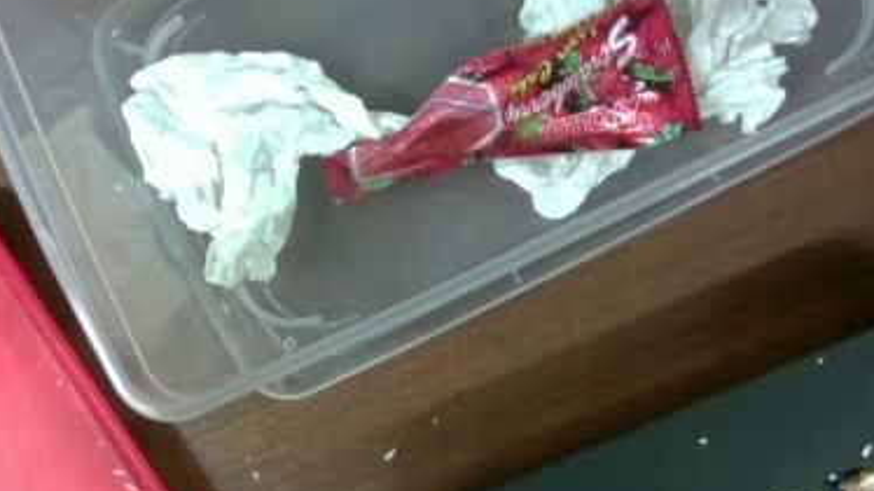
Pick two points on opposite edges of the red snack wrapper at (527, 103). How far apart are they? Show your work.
Actual size ~ 13.2 cm
Endpoints: (330, 166), (684, 54)
Size in pixels = sqrt((684 - 330)**2 + (166 - 54)**2) = 371 px
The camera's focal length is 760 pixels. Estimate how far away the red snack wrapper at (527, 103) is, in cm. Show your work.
Distance = focal length * actual size / size in pixels = 760 * 13.2 / 371 = 27.0 cm
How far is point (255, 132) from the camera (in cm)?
29.5
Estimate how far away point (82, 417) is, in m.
0.330
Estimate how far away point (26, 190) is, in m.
0.229
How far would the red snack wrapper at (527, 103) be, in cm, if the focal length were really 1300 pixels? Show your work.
Distance = focal length * actual size / size in pixels = 1300 * 13.2 / 371 = 46.3 cm
